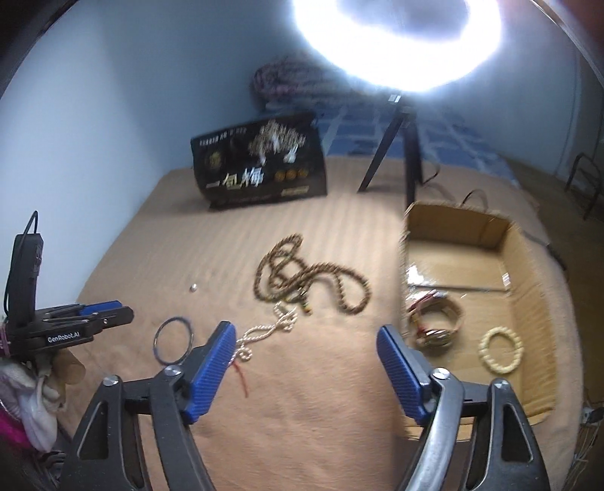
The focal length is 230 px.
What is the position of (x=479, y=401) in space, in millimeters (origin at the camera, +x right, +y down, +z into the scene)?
(63, 50, 53)

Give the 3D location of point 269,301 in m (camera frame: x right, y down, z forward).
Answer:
(-0.042, 0.049, 0.283)

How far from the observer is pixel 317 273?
0.957 ft

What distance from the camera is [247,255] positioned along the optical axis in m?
0.34

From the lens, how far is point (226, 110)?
0.78 m

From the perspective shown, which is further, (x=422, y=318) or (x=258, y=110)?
(x=258, y=110)

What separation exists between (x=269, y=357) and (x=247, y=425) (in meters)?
0.08

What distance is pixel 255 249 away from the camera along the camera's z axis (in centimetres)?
34.5

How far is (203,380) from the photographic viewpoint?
0.241 ft

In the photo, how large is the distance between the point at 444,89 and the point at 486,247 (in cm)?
143.1

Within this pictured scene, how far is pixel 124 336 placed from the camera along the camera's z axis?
0.28 meters

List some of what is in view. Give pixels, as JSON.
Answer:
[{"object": "brown bead necklace", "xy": [310, 275]}, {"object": "cream bead bracelet", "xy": [502, 349]}, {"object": "tan bracelet", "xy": [435, 321]}, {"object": "pearl strand", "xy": [264, 332]}]

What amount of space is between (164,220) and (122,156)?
0.26 metres

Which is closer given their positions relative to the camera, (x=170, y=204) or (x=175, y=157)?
(x=170, y=204)

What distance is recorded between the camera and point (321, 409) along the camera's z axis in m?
0.19

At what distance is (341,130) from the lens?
650mm

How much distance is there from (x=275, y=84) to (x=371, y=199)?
0.89 metres
